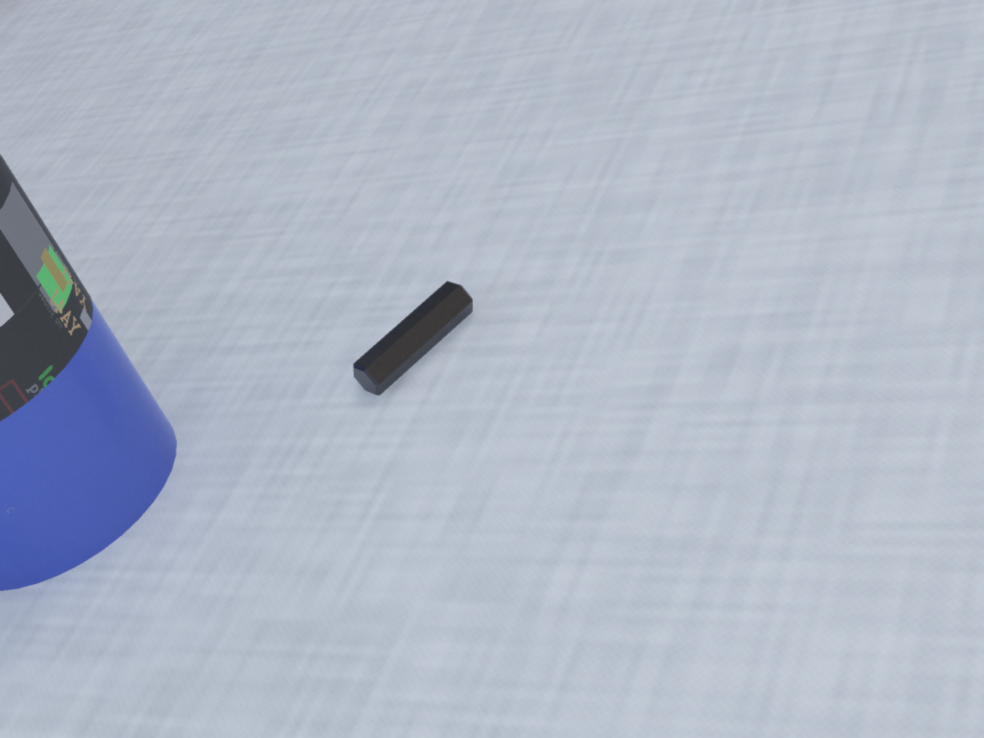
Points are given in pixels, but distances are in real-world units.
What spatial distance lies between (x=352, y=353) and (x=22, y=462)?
8.0 centimetres

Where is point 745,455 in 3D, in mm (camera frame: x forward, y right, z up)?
(305, 47, -16)

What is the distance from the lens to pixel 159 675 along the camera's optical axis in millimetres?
317

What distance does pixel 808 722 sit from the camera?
254mm

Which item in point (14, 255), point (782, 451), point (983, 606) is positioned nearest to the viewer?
point (983, 606)

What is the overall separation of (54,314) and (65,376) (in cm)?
1.3

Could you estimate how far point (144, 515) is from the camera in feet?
1.179

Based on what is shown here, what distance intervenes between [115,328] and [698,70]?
0.167 meters

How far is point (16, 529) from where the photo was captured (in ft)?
1.132

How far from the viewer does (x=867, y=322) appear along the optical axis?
1.057 feet

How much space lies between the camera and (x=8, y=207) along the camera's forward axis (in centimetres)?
32.9

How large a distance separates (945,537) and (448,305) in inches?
5.33

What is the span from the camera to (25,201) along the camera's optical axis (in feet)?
1.109

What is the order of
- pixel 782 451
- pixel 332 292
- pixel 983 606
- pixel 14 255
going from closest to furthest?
pixel 983 606, pixel 782 451, pixel 14 255, pixel 332 292

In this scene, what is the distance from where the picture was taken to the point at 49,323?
33.6 centimetres

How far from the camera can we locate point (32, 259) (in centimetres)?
33.3

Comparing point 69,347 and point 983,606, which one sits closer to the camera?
point 983,606

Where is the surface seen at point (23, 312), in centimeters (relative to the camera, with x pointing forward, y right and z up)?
(33.0, -9.5, 1.1)

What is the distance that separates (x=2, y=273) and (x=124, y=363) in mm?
44

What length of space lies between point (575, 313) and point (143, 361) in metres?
0.118

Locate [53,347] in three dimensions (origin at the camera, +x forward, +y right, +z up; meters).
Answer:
(0.336, -0.090, 0.004)

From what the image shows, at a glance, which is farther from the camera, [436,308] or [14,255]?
[436,308]

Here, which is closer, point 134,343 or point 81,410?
point 81,410
